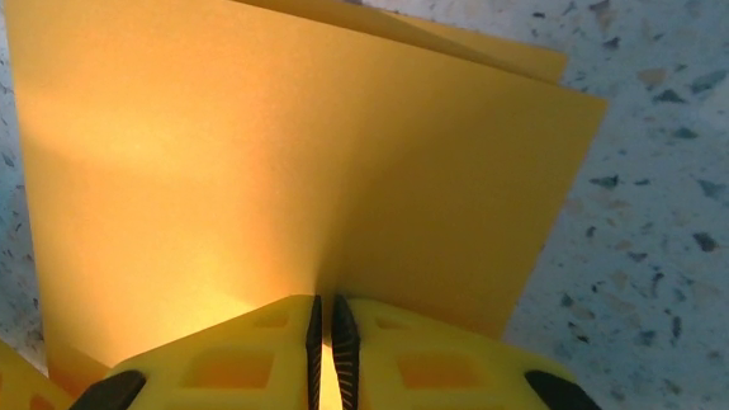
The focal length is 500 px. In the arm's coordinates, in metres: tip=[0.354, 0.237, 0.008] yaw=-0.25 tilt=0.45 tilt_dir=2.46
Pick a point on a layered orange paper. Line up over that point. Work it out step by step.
Layered orange paper: pixel (240, 145)
Going straight down, the gripper lands at: (332, 319)
Gap right in the image ≈ -0.016 m
Gap up in the image ≈ 0.033 m
Image right, in the arm's axes = (cos(yaw), sin(yaw)) = (cos(-0.25), sin(-0.25)) = (0.969, -0.247)
Image up, in the arm's axes = (-sin(yaw), cos(yaw)) = (0.247, 0.969)
Move = gap right × image right + gap up × image up = -0.016 × (0.969, -0.247) + 0.033 × (0.247, 0.969) = (-0.007, 0.036) m
New position = tip + move = (0.354, 0.237) + (-0.007, 0.036) = (0.347, 0.273) m
Length of the move = √((-0.007)² + 0.036²) = 0.037 m
Lined up before the move (within 0.02 m)? 0.037 ≥ 0.02, so no
